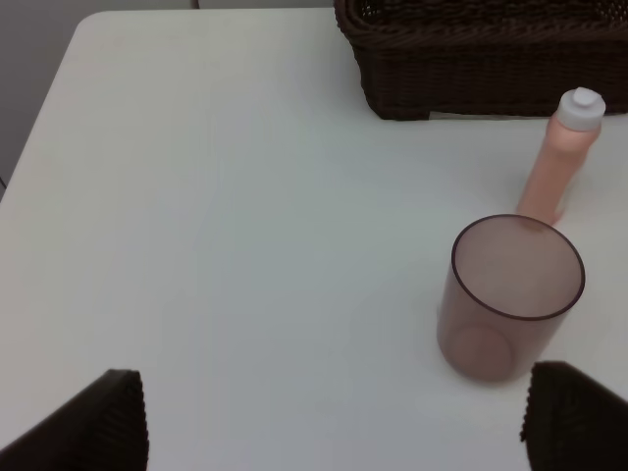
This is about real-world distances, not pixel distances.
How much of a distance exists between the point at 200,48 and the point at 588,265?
1.422 feet

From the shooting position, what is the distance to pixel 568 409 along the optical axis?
10.1 centimetres

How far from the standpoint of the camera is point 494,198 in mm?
484

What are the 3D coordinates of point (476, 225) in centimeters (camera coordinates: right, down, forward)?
(9.5, -0.3, 34.4)

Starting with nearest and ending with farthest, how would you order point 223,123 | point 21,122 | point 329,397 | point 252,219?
point 329,397
point 252,219
point 223,123
point 21,122

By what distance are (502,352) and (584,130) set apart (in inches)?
6.11

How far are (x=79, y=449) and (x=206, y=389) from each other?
0.307 m

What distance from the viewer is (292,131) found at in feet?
1.788

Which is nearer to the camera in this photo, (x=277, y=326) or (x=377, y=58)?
(x=277, y=326)

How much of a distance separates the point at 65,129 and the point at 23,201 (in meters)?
0.091

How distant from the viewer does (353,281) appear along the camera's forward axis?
0.437 metres

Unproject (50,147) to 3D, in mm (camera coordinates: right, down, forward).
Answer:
(-235, -75, 543)

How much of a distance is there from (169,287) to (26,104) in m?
0.537

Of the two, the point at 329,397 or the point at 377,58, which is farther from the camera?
the point at 377,58

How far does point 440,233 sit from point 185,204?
206 mm

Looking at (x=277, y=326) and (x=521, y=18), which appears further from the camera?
(x=521, y=18)

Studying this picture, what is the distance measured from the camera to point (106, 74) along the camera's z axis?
612 millimetres

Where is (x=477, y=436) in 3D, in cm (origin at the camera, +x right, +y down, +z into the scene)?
(9.9, 12.3, 36.1)

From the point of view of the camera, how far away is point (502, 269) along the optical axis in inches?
14.89

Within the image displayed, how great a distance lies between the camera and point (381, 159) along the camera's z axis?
51.9 cm

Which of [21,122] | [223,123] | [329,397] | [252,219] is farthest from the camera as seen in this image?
[21,122]

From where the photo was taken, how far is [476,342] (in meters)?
0.347

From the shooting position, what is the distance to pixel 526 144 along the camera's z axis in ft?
1.716
